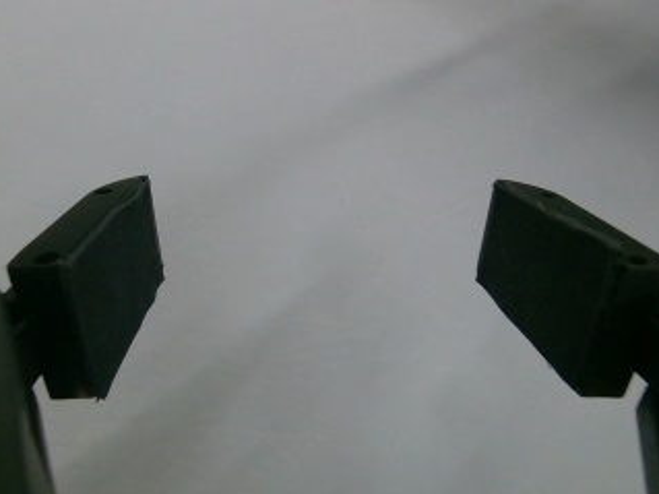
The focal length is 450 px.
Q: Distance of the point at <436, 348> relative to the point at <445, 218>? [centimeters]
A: 6.3 cm
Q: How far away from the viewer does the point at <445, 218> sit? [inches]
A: 7.9 in
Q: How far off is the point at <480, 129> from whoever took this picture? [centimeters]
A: 24.4 cm
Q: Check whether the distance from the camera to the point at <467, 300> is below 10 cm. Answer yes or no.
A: no
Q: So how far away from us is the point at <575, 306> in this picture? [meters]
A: 0.084 m
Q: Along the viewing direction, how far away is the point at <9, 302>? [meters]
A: 0.069 m
